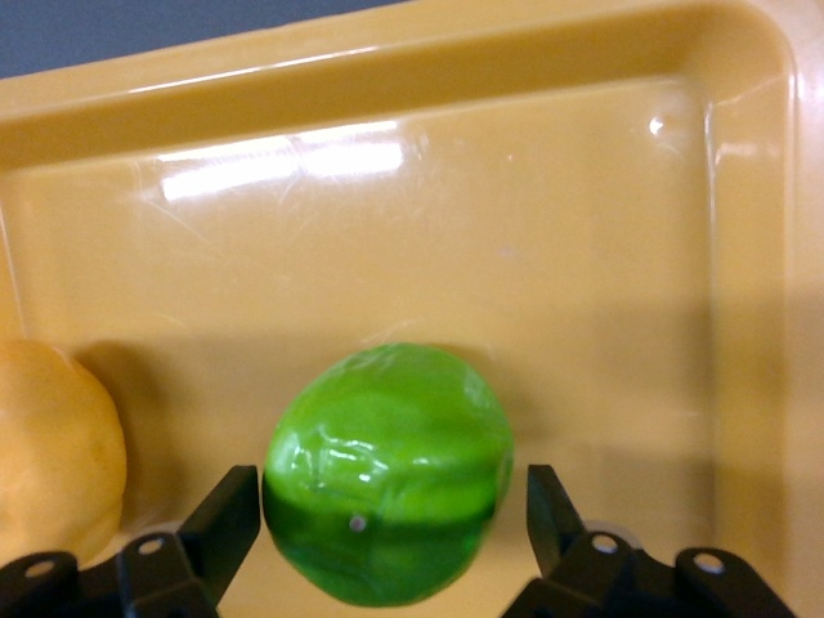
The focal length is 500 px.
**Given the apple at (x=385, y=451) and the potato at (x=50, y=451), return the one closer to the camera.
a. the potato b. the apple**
b. the apple

